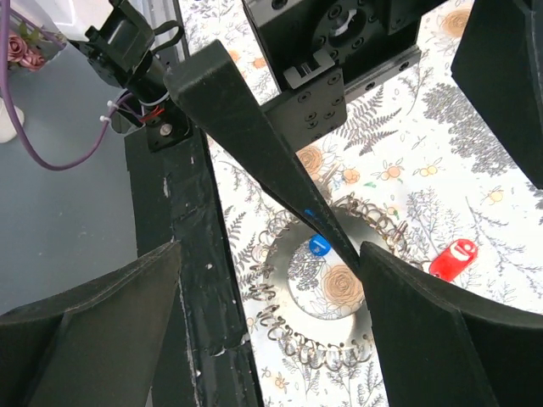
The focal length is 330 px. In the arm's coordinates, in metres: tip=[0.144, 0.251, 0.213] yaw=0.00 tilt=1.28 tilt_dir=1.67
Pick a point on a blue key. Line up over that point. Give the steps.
Blue key: at (319, 246)
Going straight down, the gripper lands at: (339, 301)
Gap right in the picture: about -0.016 m
Gap up in the picture: about 0.055 m
Picture right, in the arm's axes = (cos(yaw), sin(yaw)) = (cos(0.00), sin(0.00)) = (1.000, 0.000)
Picture up, in the arm's axes = (-sin(yaw), cos(yaw)) = (0.000, 1.000)
Move = gap right * picture right + gap up * picture up = -0.016 * (1.000, 0.000) + 0.055 * (0.000, 1.000) = (-0.016, 0.055) m
Target = tip + move = (0.144, 0.251) + (-0.016, 0.055) = (0.128, 0.306) m
Distance to move = sqrt((-0.016)^2 + 0.055^2) = 0.057 m
Lined up before the move (within 0.02 m)? 0.057 >= 0.02, so no
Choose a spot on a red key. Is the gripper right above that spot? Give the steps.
Red key: at (454, 257)
Going straight down, the gripper lands at: (339, 301)
Gap right in the picture: about 0.106 m
Gap up in the picture: about 0.033 m
Picture right, in the arm's axes = (cos(yaw), sin(yaw)) = (cos(0.00), sin(0.00)) = (1.000, 0.000)
Picture up, in the arm's axes = (-sin(yaw), cos(yaw)) = (0.000, 1.000)
Move = gap right * picture right + gap up * picture up = 0.106 * (1.000, 0.000) + 0.033 * (0.000, 1.000) = (0.106, 0.033) m
Target = tip + move = (0.144, 0.251) + (0.106, 0.033) = (0.250, 0.284) m
Distance to move = sqrt(0.106^2 + 0.033^2) = 0.111 m
Lined up (within 0.02 m)? 0.111 >= 0.02, so no
